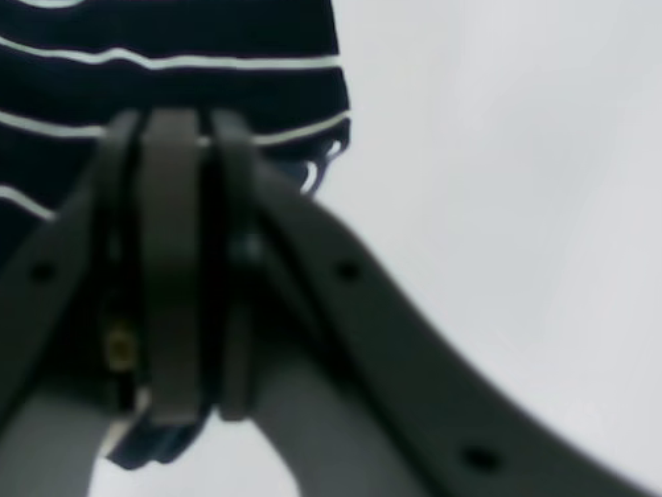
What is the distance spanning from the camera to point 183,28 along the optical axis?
0.248 meters

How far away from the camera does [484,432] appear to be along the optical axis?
6.5 centimetres

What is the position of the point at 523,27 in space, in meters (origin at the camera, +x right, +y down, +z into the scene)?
(0.074, -0.088, 0.299)

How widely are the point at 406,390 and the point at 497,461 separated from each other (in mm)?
10

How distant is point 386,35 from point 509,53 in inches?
1.94

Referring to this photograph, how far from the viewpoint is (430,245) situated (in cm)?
27.3

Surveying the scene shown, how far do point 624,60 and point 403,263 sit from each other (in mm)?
126

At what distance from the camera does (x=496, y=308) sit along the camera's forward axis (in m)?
0.275

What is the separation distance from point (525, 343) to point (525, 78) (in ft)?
0.332

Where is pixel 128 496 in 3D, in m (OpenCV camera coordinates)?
(-0.066, 0.080, 0.231)

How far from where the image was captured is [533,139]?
0.291m

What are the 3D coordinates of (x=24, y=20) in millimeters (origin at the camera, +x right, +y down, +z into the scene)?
(-102, -76, 225)

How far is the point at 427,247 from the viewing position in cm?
27.2

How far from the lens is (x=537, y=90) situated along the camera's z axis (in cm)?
29.5

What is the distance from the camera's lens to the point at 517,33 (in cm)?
29.8

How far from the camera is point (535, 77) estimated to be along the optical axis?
296mm
